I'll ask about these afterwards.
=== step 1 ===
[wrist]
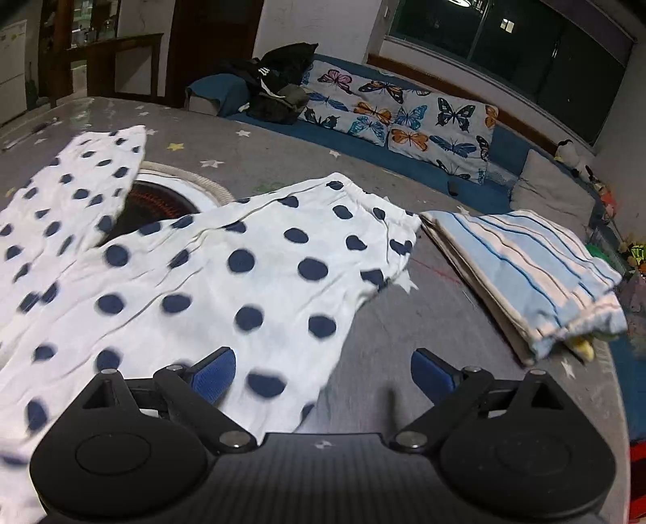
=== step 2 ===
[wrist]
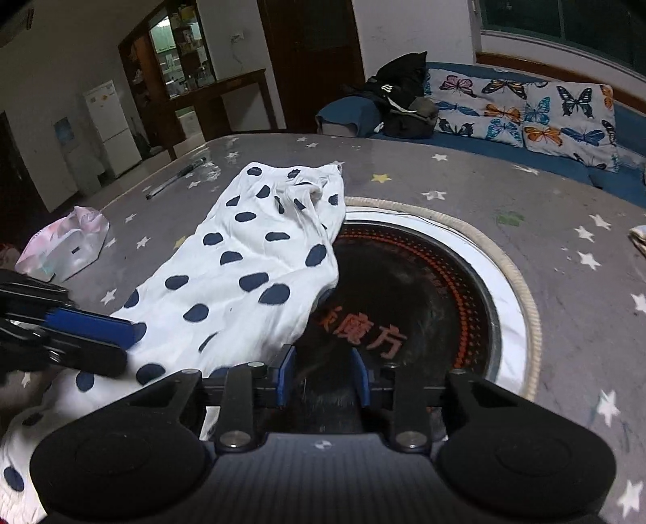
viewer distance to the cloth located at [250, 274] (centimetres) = 24.2
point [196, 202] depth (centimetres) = 40.7
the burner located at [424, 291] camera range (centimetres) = 22.2
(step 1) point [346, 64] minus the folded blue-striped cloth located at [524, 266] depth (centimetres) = 117.7
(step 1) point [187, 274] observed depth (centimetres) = 19.3
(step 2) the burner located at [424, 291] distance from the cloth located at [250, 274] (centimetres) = 13.9
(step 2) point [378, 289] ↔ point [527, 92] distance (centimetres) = 163.2
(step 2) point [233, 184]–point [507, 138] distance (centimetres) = 140.3
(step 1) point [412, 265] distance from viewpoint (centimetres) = 26.4
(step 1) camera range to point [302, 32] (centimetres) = 145.2
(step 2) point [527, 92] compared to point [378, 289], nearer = point [378, 289]
